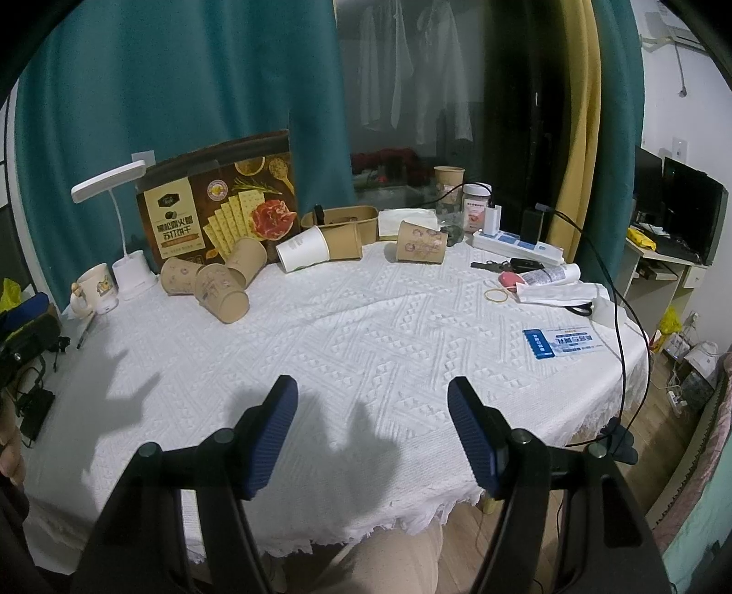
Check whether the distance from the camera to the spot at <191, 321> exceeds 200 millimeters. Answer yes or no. Yes.
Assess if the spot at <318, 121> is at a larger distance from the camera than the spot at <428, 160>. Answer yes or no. No.
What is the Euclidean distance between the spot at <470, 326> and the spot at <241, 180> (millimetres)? Approx. 457 millimeters.
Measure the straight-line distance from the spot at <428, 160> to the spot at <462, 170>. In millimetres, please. Approx. 563 millimeters.
